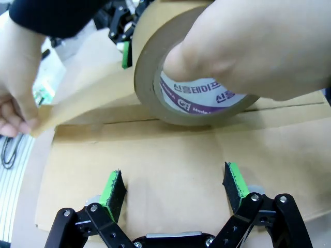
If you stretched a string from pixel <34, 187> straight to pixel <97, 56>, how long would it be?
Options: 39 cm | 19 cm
39 cm

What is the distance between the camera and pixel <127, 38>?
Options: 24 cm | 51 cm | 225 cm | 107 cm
24 cm

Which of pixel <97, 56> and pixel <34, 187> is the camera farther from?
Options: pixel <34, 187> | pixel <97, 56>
pixel <97, 56>

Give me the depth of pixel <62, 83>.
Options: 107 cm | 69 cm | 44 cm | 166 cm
44 cm

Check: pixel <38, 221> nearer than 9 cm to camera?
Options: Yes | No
No

